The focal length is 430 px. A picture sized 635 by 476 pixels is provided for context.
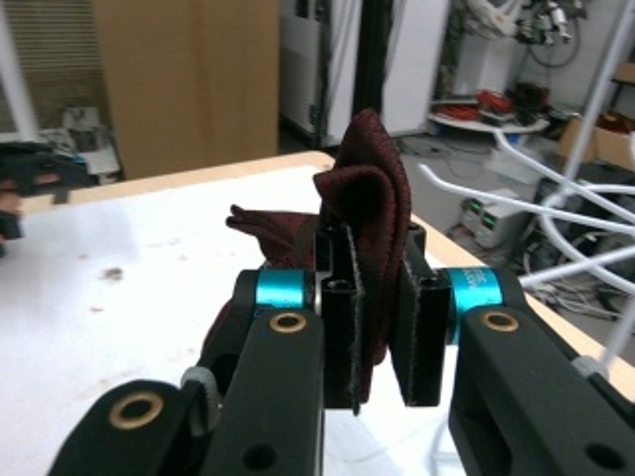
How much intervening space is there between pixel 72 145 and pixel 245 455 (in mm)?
2526

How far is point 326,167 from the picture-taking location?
78.1cm

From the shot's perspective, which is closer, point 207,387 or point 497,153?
point 207,387

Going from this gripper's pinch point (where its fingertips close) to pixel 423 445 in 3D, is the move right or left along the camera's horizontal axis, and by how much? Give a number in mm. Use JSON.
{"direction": "right", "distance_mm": 67}

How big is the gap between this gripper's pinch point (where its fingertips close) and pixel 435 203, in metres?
2.188

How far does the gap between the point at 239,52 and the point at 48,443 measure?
1961mm

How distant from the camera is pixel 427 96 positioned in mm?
2731

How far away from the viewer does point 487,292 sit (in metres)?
0.083

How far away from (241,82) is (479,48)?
192.8 centimetres

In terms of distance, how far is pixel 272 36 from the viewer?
202.2cm

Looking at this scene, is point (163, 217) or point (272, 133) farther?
point (272, 133)

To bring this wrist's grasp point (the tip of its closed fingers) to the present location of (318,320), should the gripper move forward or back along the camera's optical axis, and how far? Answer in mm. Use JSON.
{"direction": "back", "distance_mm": 44}

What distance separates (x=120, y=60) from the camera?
5.751 feet

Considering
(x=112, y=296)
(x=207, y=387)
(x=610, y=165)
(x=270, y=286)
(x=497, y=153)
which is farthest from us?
(x=497, y=153)

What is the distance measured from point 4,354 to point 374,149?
399 mm

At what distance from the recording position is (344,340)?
0.082 m

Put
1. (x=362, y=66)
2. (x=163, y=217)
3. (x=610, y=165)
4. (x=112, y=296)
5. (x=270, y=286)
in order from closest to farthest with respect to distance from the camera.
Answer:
(x=270, y=286), (x=112, y=296), (x=163, y=217), (x=362, y=66), (x=610, y=165)

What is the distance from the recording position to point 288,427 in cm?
5.0

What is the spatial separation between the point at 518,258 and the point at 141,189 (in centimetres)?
151.9

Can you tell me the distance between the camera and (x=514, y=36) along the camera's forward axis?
2757 millimetres

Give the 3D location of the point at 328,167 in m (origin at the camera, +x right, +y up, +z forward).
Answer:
(0.020, 0.127, 0.781)

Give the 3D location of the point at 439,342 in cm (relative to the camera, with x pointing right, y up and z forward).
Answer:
(2.3, -2.0, 8.3)

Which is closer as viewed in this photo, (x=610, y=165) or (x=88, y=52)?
(x=610, y=165)

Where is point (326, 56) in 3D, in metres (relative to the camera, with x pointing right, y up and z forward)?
(0.029, 0.590, 1.399)

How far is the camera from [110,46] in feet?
5.620

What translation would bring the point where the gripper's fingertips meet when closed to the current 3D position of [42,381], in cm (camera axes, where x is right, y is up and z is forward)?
(-22.7, -10.8, 22.8)
